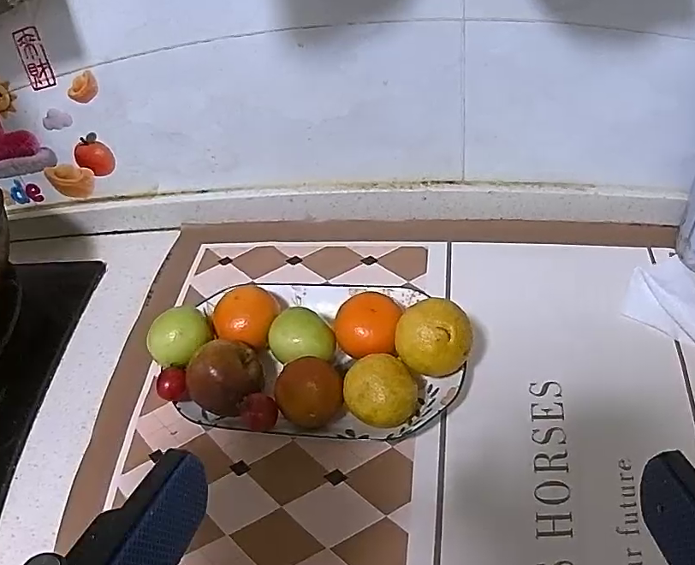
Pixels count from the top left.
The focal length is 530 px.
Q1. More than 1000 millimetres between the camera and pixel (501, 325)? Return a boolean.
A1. false

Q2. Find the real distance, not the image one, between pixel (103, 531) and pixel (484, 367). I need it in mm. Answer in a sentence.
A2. My estimate is 407 millimetres.

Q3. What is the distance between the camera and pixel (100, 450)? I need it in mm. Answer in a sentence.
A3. It's about 448 millimetres away.

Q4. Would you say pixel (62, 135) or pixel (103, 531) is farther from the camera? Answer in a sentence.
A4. Pixel (62, 135) is further away.

